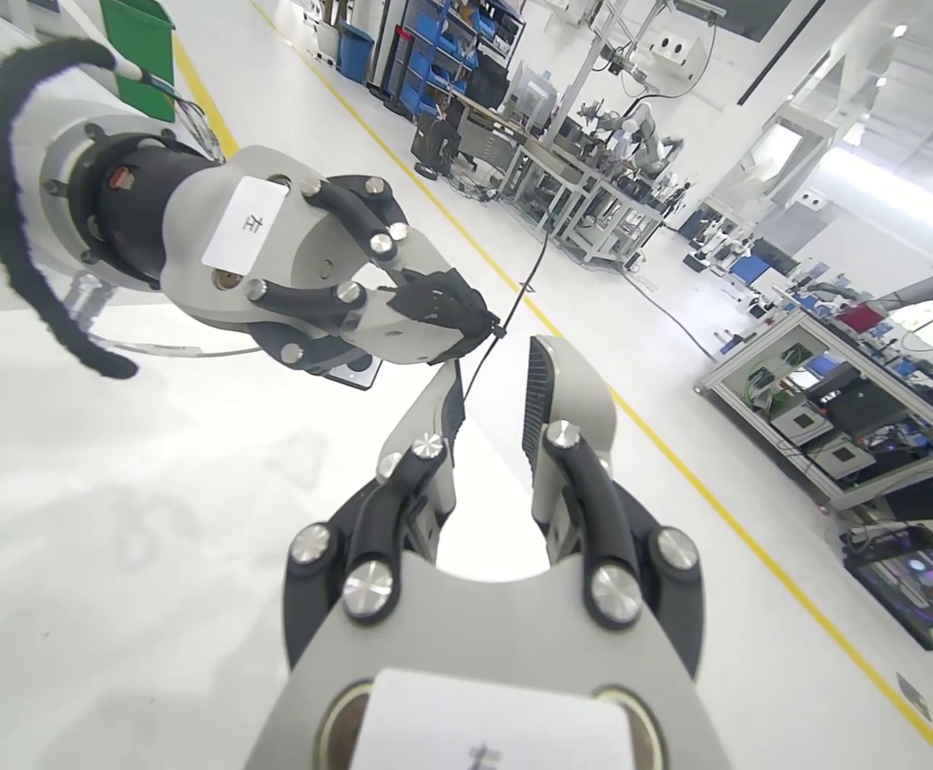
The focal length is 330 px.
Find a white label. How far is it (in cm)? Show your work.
Location: (423, 720)
Endpoints: (364, 719), (627, 719)
Size in the image = 627 - 364 = 263 px
True size ≈ 3.5 cm
Depth = focal length · true size / size in the image = 330 · 3.5 / 263 = 4.4 cm
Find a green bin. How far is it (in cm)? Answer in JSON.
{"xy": [141, 28], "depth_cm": 154.6}
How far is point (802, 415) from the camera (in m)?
2.41
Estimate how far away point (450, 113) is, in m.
3.69
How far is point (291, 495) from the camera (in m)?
0.33
